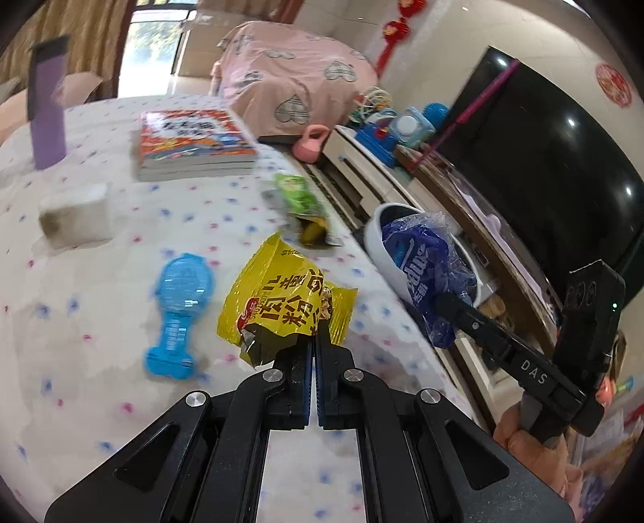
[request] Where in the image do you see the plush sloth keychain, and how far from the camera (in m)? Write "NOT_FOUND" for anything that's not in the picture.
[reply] NOT_FOUND
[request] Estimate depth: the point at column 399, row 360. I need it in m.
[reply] 0.220 meters
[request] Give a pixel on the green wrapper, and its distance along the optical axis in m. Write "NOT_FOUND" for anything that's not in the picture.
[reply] column 300, row 197, 0.292 meters
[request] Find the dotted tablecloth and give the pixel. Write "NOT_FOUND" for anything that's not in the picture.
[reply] column 101, row 322
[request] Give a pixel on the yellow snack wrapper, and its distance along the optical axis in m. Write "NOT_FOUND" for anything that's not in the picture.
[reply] column 278, row 298, 0.107 meters
